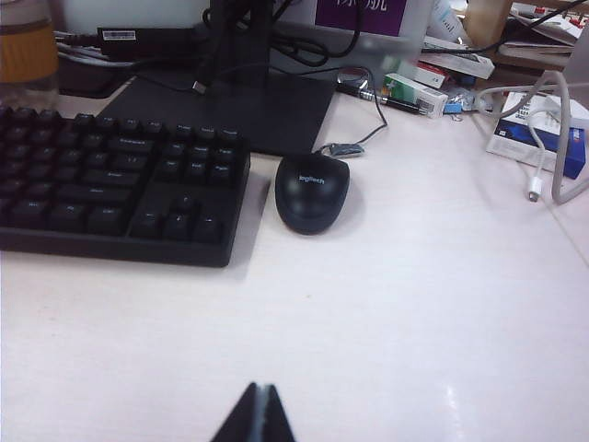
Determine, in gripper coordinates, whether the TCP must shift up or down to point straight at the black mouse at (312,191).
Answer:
Down.
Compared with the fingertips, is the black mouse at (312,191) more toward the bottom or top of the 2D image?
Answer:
Top.
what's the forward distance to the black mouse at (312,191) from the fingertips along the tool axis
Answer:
23.1 cm.
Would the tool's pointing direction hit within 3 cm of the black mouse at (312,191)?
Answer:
Nope.
